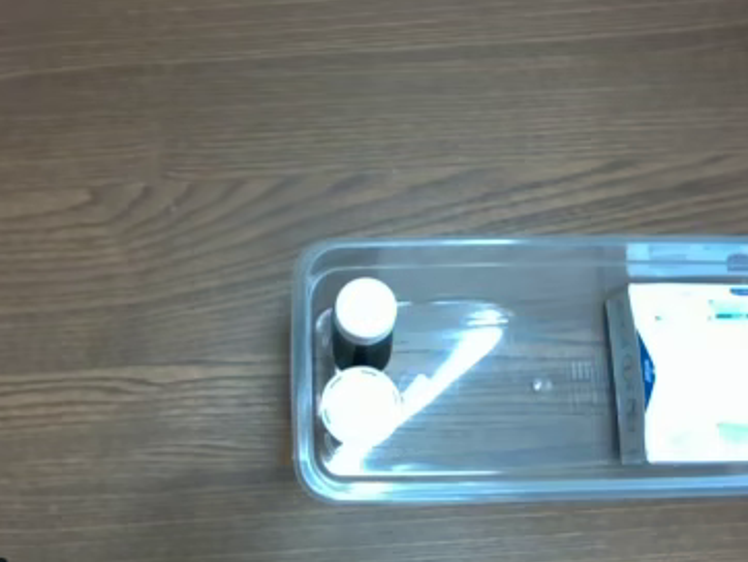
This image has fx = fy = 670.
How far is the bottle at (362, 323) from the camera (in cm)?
31.3
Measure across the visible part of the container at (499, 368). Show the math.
Real size ≈ 13.5 cm
Opposite edges: (604, 238), (608, 498)
Size in pixels = √((608 − 604)² + (498 − 238)²) = 260 px
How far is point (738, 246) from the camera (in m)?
0.35
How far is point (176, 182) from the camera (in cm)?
44.8
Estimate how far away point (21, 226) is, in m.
0.44
